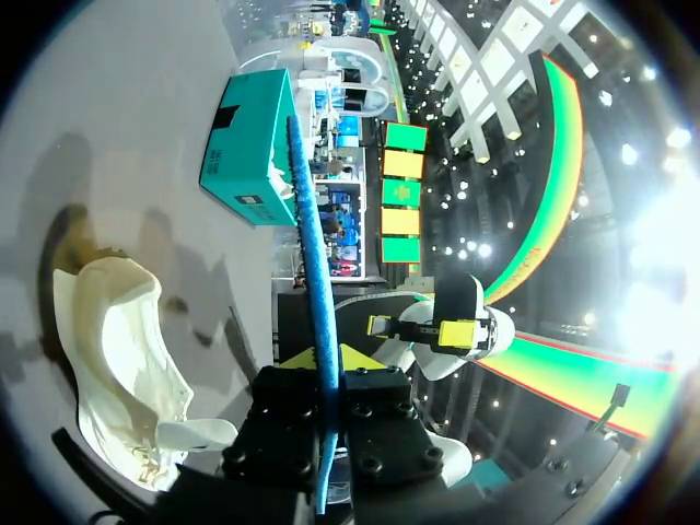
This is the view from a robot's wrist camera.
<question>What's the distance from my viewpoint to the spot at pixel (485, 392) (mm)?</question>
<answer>Roughly 4126 mm from the viewpoint.</answer>
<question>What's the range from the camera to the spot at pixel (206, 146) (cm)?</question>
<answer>It's about 35.3 cm away.</answer>
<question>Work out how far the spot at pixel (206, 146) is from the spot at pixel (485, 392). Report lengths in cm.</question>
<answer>They're about 625.5 cm apart.</answer>
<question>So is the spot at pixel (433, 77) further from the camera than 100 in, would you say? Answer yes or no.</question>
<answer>Yes</answer>
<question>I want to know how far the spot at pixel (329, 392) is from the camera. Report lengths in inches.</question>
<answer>Depth: 3.0 in.</answer>
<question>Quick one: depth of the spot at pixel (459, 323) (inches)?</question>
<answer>Approximately 7.0 in.</answer>
